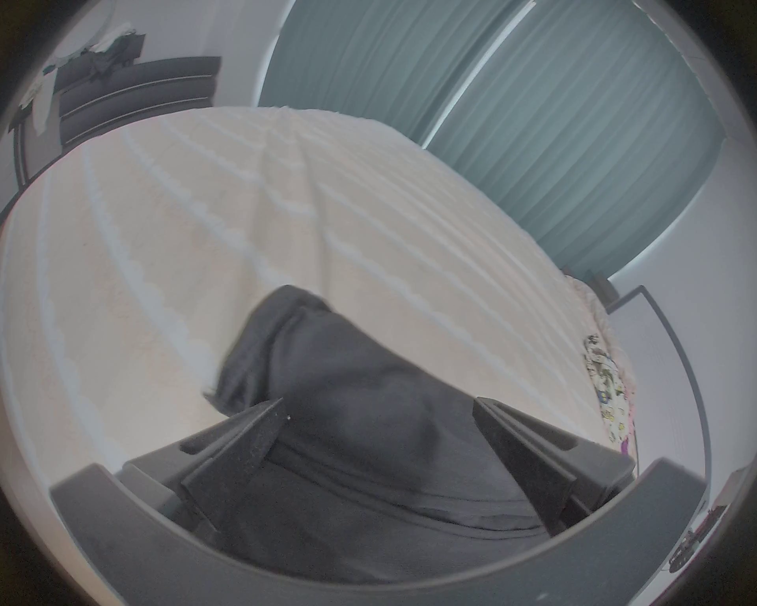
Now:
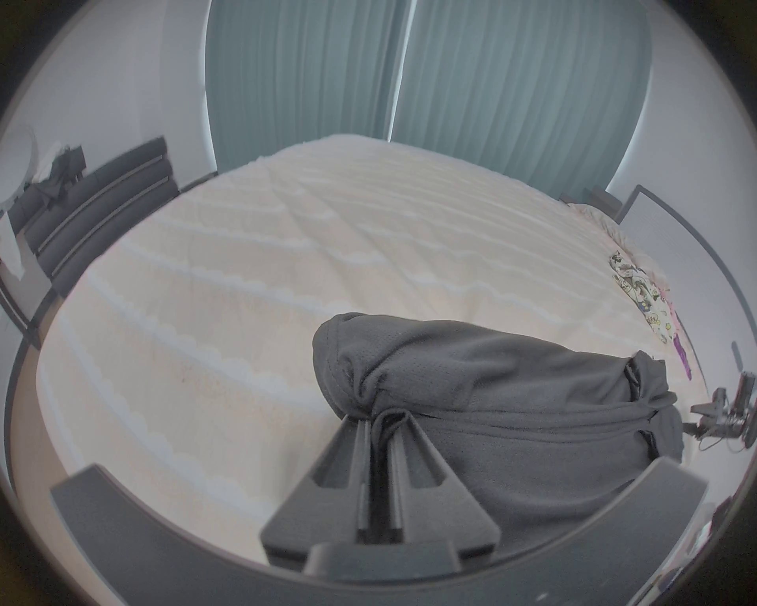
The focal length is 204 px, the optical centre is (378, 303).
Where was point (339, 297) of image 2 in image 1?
[241, 228]
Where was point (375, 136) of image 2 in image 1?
[412, 138]
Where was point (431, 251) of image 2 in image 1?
[378, 232]
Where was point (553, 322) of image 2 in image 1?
[485, 363]
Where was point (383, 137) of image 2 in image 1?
[419, 143]
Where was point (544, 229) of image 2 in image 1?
[528, 278]
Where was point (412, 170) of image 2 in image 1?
[422, 173]
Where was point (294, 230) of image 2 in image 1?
[254, 165]
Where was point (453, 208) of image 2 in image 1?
[436, 215]
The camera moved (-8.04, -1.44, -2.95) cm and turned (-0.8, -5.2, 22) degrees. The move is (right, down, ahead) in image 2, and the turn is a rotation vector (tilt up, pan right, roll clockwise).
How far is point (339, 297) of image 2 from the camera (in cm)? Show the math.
In image 1: (241, 228)
Lens distortion: too large to triangulate
Depth by eye ≈ 18.5 cm
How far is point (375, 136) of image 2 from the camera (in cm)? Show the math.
In image 1: (412, 138)
Lens distortion: too large to triangulate
Depth by eye ≈ 115.7 cm
